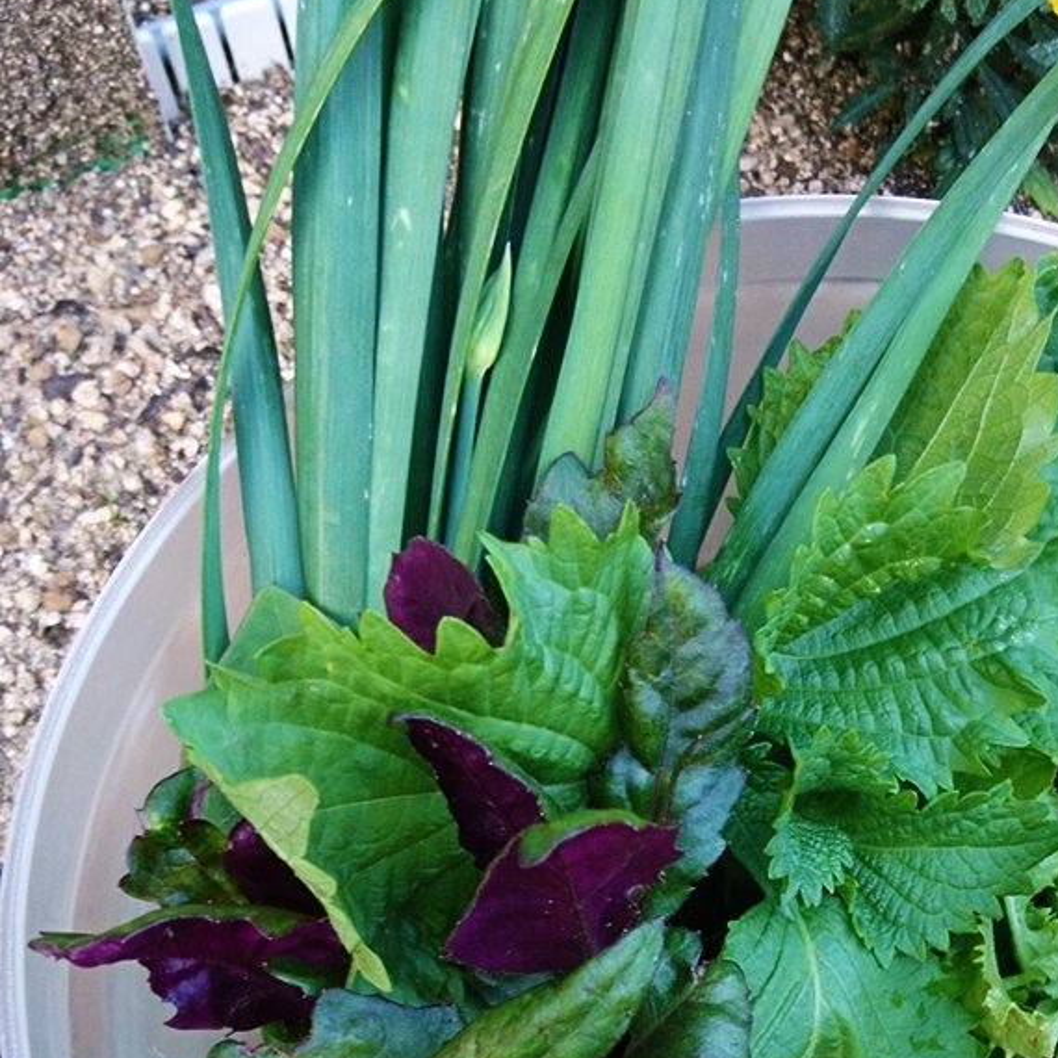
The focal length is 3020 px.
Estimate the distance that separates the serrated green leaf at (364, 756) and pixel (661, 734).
around 43 millimetres
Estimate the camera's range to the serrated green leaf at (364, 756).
around 435 millimetres
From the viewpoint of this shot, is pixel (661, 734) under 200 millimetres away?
no
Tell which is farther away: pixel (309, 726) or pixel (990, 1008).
pixel (990, 1008)
